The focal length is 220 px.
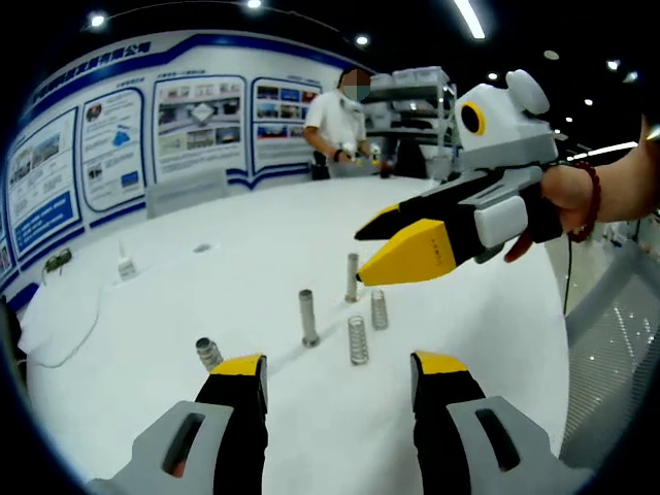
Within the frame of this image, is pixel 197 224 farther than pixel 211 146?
No

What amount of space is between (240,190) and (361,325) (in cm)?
223.8

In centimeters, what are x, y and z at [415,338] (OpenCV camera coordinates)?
(7.9, 8.4, 19.3)

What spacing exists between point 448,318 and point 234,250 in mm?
371

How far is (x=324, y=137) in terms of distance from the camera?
4.241ft

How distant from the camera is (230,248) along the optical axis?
39.6 cm

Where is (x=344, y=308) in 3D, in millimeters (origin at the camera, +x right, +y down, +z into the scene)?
(11, 63, 240)

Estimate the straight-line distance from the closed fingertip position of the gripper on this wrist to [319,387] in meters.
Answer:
0.061

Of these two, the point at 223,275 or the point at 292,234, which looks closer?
the point at 223,275

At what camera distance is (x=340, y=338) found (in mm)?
199

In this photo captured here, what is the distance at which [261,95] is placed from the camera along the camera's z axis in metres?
1.782

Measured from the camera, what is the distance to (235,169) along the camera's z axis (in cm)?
194.4

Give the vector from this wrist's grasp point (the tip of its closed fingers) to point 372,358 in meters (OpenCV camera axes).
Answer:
(0.030, 0.035, 0.060)

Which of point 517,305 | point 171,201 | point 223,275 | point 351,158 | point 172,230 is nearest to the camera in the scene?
point 517,305

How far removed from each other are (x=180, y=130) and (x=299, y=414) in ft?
7.246

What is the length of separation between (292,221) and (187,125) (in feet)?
6.053

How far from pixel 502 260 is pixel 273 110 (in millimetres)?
2472

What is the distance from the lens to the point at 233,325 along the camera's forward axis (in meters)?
0.210

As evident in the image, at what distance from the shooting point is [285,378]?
156 mm

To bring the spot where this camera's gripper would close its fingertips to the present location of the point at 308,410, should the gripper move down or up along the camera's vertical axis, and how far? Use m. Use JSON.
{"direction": "down", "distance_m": 0.057}

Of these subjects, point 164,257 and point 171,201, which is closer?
point 164,257

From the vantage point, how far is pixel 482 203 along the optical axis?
0.298 ft

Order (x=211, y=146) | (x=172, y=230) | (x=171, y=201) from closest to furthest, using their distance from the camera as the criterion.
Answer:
(x=172, y=230) < (x=171, y=201) < (x=211, y=146)

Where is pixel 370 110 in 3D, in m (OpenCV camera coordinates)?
(0.483, -1.905, 2.467)

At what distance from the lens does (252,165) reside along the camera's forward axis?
6.746 feet

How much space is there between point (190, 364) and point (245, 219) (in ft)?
1.577

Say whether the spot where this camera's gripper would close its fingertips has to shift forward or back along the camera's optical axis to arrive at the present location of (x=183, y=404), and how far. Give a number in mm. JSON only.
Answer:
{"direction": "back", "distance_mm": 64}
